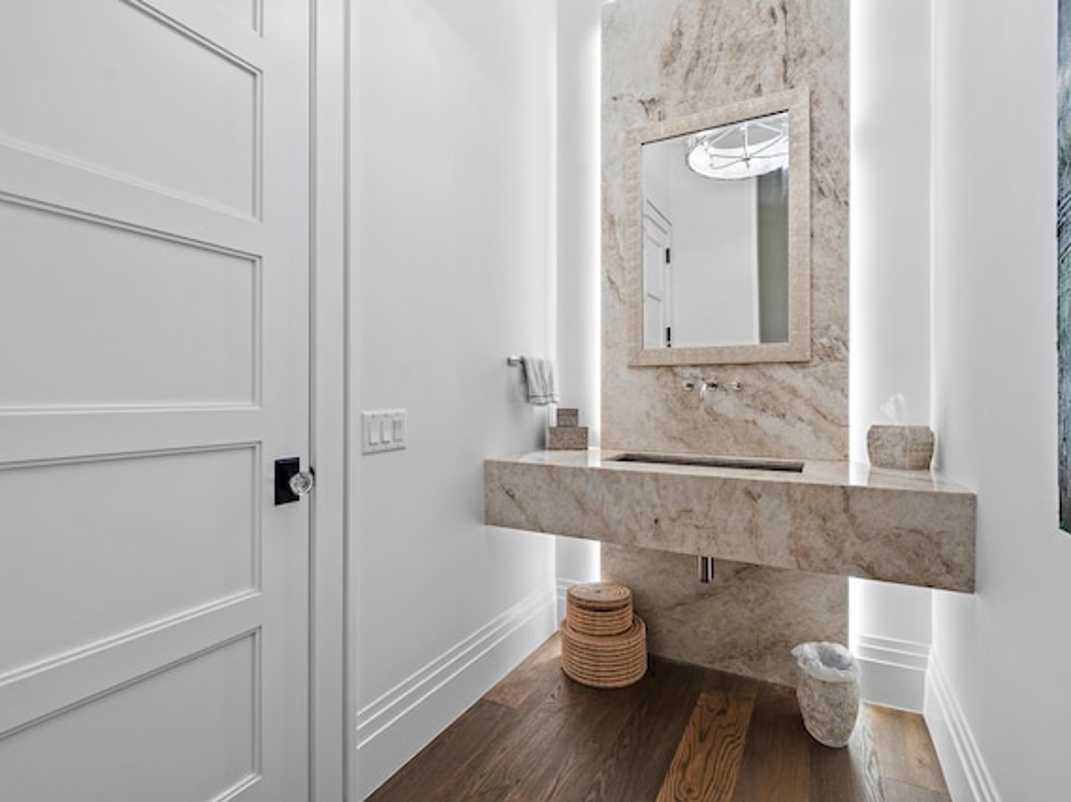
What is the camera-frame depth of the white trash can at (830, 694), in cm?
164.9
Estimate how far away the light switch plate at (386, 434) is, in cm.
154.3
